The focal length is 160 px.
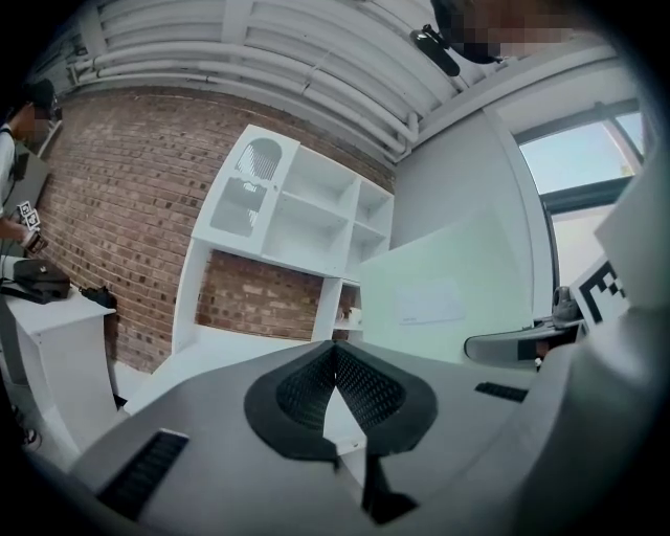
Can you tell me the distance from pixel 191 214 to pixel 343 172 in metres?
0.961

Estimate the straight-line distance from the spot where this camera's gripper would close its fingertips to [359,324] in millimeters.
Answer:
887

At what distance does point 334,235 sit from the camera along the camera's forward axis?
0.970 metres

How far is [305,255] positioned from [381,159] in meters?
1.325

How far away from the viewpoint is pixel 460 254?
6.37 inches

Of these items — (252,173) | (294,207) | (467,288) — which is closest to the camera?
(467,288)

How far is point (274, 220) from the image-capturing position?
89.4 centimetres

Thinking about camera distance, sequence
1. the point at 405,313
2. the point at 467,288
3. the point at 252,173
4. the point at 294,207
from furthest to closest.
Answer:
the point at 294,207 > the point at 252,173 > the point at 405,313 > the point at 467,288

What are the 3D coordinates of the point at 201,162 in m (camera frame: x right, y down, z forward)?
(-0.868, -0.678, 0.739)

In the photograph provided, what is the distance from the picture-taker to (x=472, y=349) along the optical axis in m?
0.126

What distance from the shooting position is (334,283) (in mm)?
850

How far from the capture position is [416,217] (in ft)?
3.917

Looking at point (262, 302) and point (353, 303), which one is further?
point (353, 303)

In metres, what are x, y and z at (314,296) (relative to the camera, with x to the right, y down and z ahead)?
(-0.135, 0.210, 1.061)

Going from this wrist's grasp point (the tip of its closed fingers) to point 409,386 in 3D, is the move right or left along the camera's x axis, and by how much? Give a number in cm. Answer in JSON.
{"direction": "right", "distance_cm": 2.3}

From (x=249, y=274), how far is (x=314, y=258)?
1.355ft

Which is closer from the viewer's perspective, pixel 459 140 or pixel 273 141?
pixel 273 141

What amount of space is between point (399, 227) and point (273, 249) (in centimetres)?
106.5

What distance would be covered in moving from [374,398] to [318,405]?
37mm

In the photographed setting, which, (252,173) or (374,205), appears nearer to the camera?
(252,173)

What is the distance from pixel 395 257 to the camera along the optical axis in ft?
0.795

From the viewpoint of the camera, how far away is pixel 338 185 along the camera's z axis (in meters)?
1.013

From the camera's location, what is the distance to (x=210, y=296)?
774 mm

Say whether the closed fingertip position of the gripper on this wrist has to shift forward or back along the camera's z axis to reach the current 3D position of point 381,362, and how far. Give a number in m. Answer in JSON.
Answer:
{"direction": "back", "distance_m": 0.036}

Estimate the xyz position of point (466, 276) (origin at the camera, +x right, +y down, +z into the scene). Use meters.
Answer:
(0.155, 0.013, 0.154)

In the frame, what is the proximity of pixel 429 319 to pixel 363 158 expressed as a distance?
1.594 metres

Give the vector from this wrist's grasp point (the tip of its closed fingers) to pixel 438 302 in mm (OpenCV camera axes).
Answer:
(123, -8, 66)
